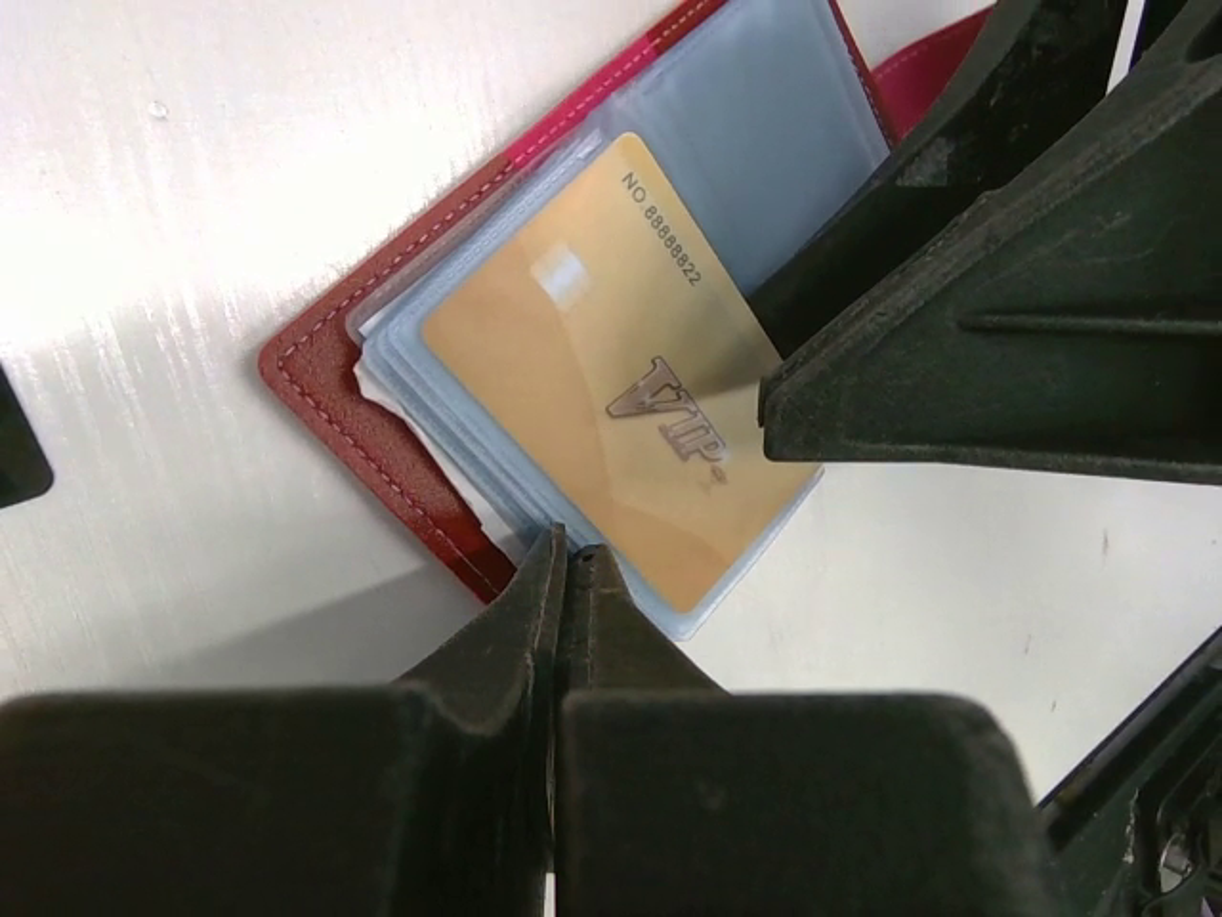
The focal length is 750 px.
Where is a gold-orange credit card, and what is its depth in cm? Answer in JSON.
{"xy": [604, 335], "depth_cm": 14.1}
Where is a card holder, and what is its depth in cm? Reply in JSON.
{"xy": [308, 362], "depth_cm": 12.4}
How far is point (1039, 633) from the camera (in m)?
0.271
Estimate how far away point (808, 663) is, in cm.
20.1
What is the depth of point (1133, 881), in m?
0.335
